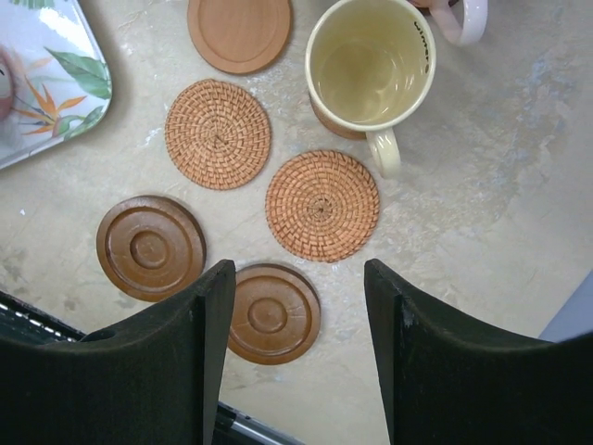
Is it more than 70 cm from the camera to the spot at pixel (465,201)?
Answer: no
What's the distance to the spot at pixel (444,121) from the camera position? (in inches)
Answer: 12.8 in
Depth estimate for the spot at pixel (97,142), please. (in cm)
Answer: 34.7 cm
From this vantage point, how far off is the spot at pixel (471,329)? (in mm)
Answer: 77 mm
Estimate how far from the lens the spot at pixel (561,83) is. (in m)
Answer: 0.313 m
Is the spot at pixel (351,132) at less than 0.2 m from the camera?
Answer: no
